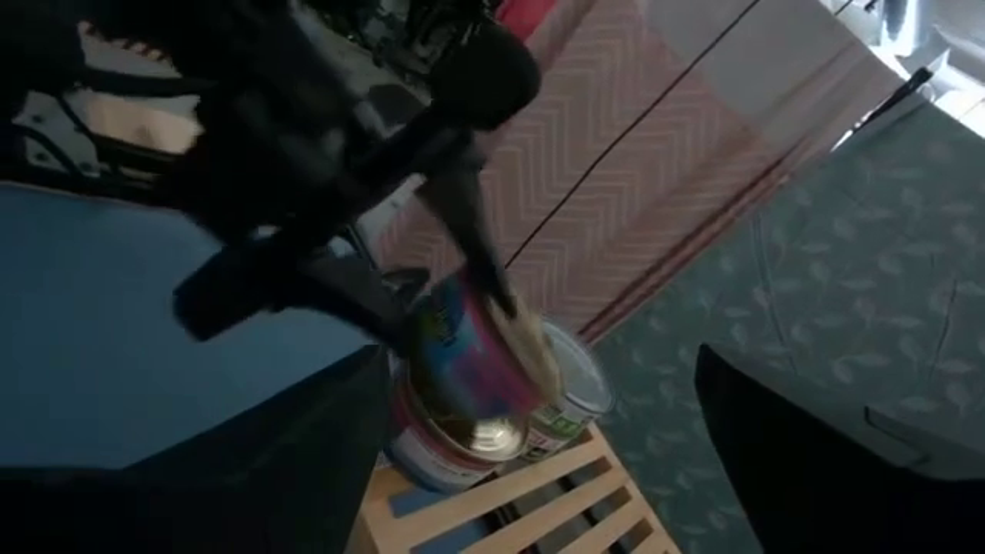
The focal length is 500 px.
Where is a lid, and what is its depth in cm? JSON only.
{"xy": [582, 377], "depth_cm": 34.6}
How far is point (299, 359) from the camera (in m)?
0.499
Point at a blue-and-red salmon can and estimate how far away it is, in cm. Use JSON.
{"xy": [484, 383], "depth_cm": 23.5}
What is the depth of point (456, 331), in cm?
23.4
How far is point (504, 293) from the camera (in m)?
0.235
